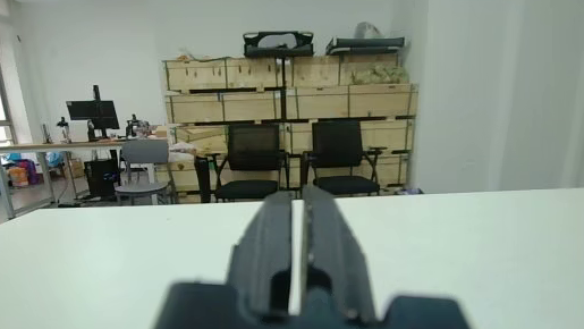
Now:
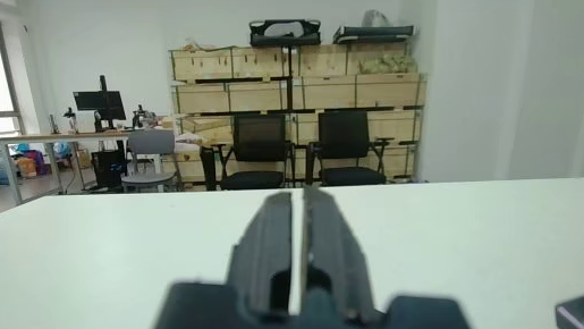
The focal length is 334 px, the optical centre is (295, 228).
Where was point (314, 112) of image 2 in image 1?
[308, 122]
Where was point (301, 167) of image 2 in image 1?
[295, 176]
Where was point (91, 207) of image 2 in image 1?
[86, 218]
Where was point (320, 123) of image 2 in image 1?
[314, 132]
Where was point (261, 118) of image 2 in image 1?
[255, 128]
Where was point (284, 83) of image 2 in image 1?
[277, 93]
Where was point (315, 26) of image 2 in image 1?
[308, 38]
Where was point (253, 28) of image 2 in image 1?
[247, 40]
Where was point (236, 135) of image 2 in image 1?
[230, 144]
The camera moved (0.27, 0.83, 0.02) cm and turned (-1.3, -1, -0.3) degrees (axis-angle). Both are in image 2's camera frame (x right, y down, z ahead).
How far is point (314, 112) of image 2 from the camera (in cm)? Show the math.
In image 1: (308, 122)
Lens distortion: small
Corrected for the turn = (308, 122) rotated by (1.3, 1, 0.3) degrees = (315, 114)
Parallax in y = 114 - 112 = 2 px, too small to triangulate
Depth: about 305.3 cm
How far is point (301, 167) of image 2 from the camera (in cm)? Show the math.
In image 1: (295, 176)
Lens distortion: small
Corrected for the turn = (295, 176) rotated by (1.3, 1, 0.3) degrees = (301, 168)
Parallax in y = 168 - 167 = 1 px, too small to triangulate
Depth: about 319.7 cm
